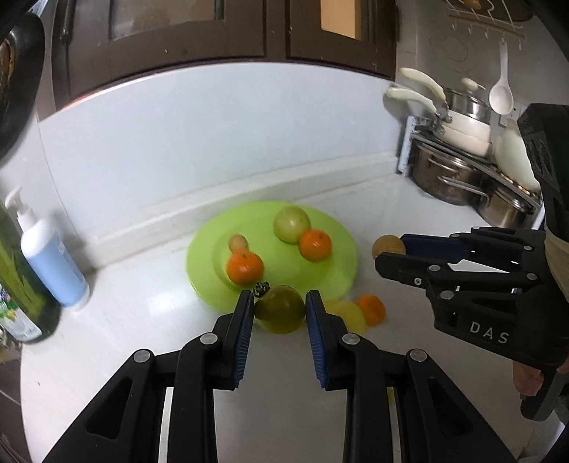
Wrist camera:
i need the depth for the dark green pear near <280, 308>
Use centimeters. Roughly 11.1 cm.
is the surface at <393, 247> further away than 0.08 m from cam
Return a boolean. True
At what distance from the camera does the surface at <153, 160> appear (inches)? Somewhere near 10.3 in.
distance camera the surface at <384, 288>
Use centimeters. Its depth is about 25.4 cm.
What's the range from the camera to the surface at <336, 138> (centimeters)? Roughly 40.9 cm.
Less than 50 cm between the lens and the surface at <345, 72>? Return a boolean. True
